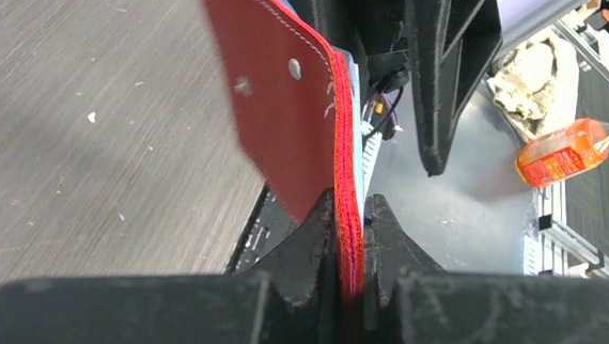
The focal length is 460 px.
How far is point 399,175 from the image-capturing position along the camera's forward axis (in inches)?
26.89

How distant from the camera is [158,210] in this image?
487 mm

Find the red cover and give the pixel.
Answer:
[278,108]

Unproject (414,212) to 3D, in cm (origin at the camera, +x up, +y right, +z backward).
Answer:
(-5.8, 16.2, -67.1)

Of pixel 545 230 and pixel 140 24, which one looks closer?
pixel 140 24

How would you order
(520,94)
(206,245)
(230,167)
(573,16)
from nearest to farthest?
(206,245) < (230,167) < (520,94) < (573,16)

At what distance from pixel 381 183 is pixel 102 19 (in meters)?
0.404

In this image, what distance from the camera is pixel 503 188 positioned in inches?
31.99

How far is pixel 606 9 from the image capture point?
1.286 metres

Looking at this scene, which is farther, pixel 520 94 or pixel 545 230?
pixel 520 94

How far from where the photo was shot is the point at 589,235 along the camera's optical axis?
8.624 ft

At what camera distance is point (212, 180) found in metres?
0.528

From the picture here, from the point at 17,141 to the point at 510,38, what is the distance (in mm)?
793

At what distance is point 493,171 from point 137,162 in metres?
0.605

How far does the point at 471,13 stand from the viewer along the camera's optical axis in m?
0.162

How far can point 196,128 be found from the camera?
53.9 centimetres

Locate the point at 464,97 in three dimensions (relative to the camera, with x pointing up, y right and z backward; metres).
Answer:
(0.028, 0.060, -0.166)

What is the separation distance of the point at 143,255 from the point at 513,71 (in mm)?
751
